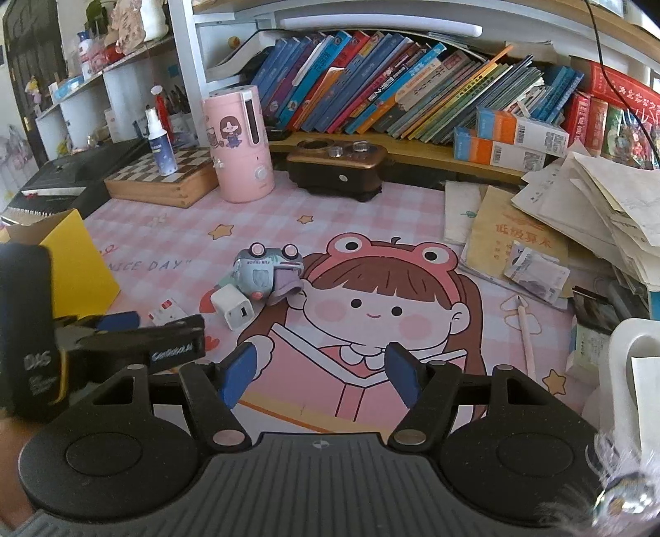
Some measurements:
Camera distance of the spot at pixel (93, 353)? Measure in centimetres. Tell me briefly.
The spot at pixel (93, 353) lies at roughly 13.6 centimetres from the camera.
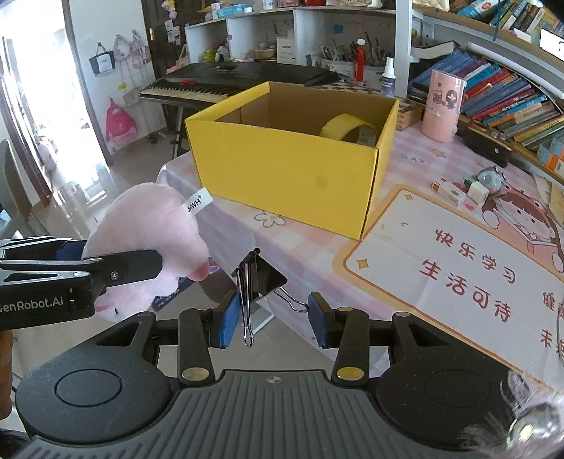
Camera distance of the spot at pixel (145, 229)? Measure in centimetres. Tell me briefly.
The spot at pixel (145, 229) lies at roughly 15.1 centimetres from the camera.
